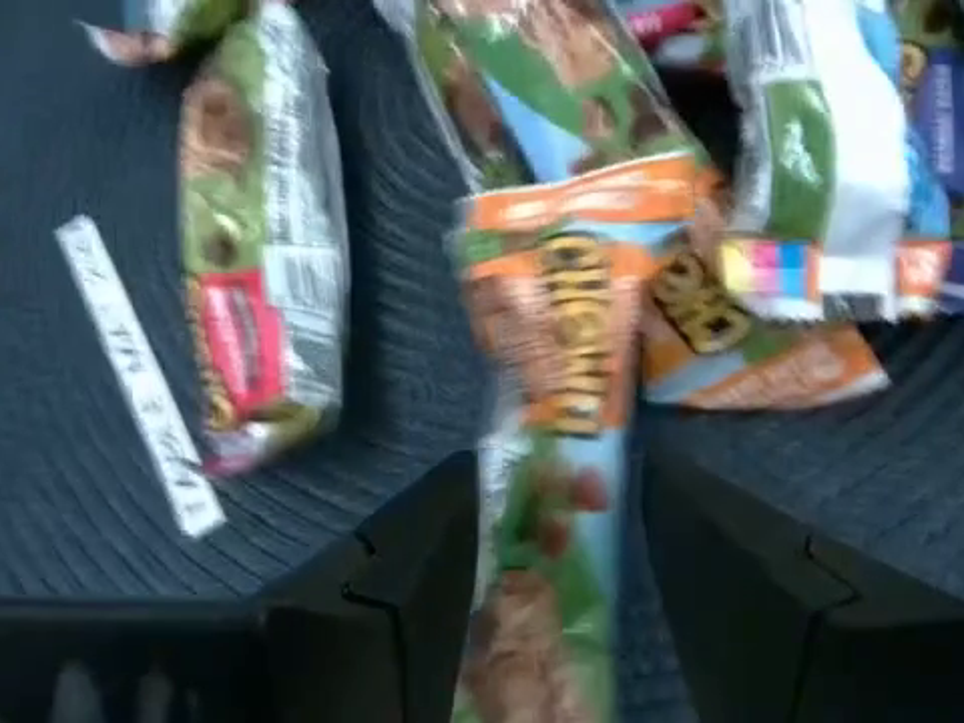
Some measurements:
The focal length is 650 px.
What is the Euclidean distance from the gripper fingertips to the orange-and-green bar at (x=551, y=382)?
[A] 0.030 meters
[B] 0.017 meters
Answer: [B] 0.017 meters
